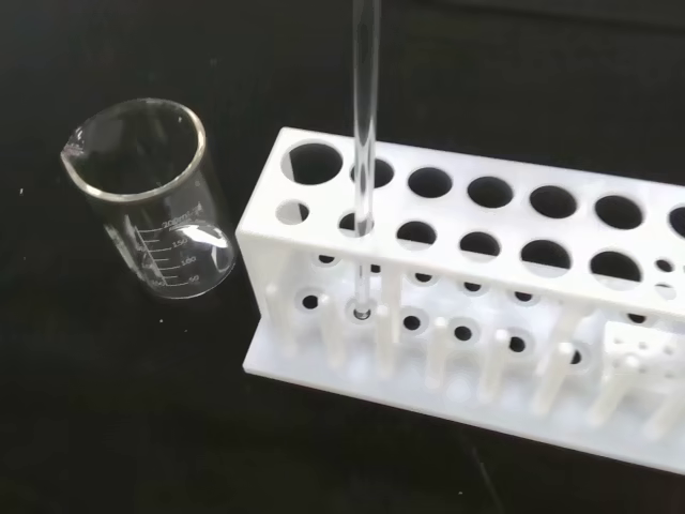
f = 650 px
Q: How far away from the viewer does the spot at pixel 308,166 sit, in millimeters?
A: 336 mm
Q: the rack located at 472,312 or the spot at pixel 368,148 nearer to camera
A: the spot at pixel 368,148
Q: ok so the spot at pixel 87,364 and the spot at pixel 44,120, which one is further away from the camera in this shot
A: the spot at pixel 44,120
Q: Quick one: depth of the spot at pixel 667,70, in millimeters?
A: 471 mm
Q: Could you estimate how far the spot at pixel 122,59 is from the camera, in millimeters?
A: 514 mm
Q: Can you tell how far the spot at pixel 59,262 is from the camera, in millimeters?
A: 404 mm
Q: Estimate, in the real 3D scene, the distance from the spot at pixel 44,120 to the rack located at 472,312. Report lengths in millimeters.
A: 337 mm
